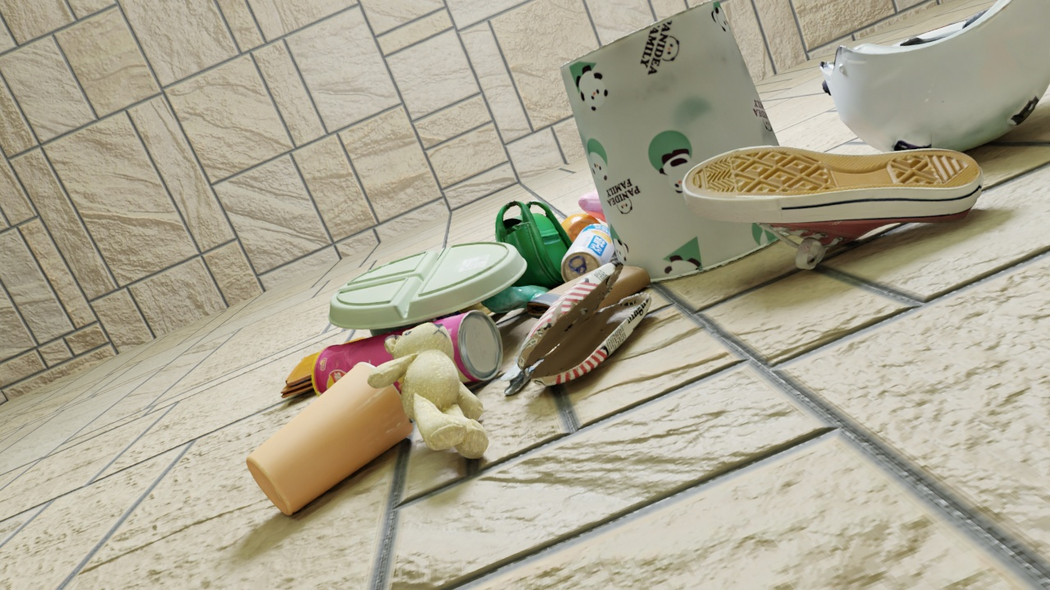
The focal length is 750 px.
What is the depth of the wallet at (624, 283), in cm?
82.0
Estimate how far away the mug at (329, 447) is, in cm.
63.1
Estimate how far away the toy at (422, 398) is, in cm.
60.2
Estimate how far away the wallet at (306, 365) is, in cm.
101.3
